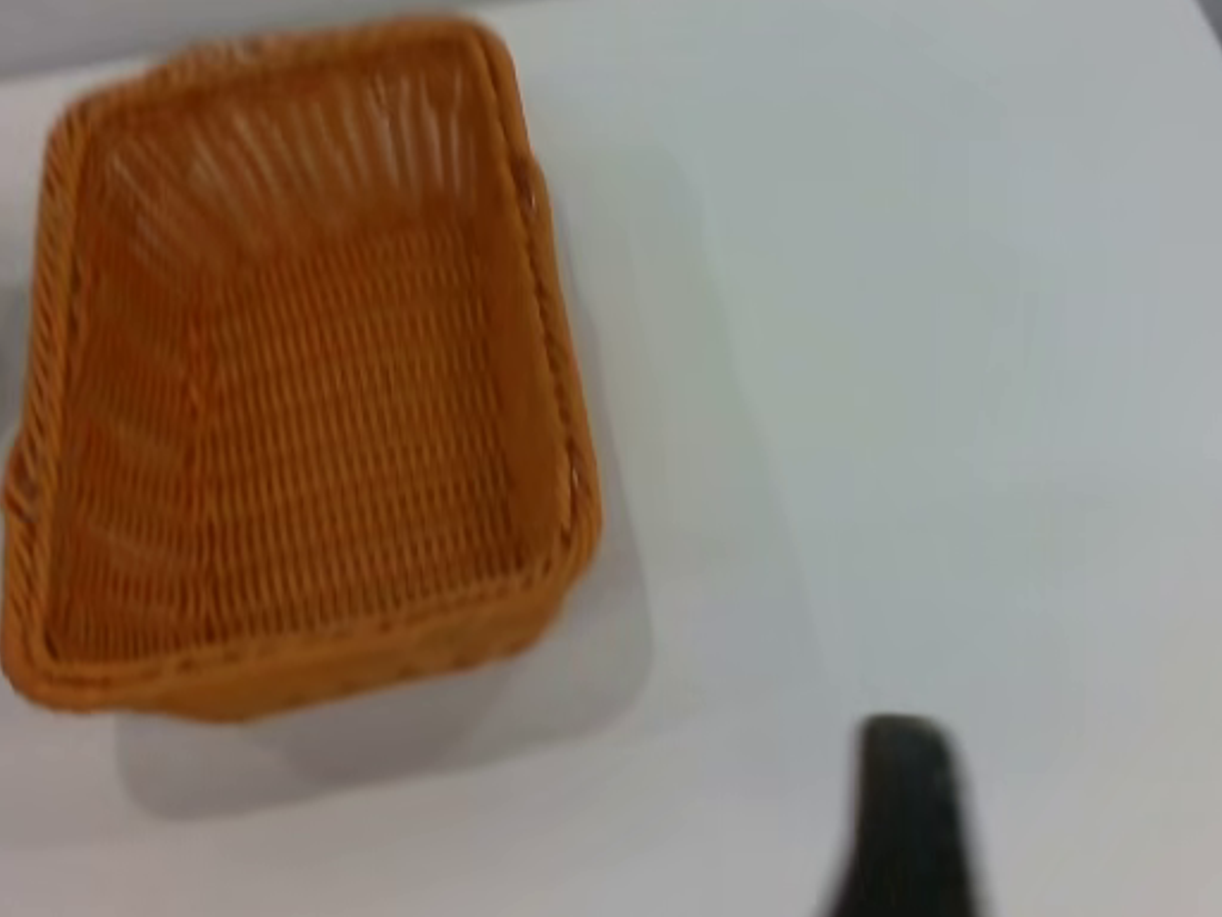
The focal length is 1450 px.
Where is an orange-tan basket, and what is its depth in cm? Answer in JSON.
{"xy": [297, 361], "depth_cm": 60.8}
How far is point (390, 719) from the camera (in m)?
0.52
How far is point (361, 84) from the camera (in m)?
0.62
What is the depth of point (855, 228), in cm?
63.6
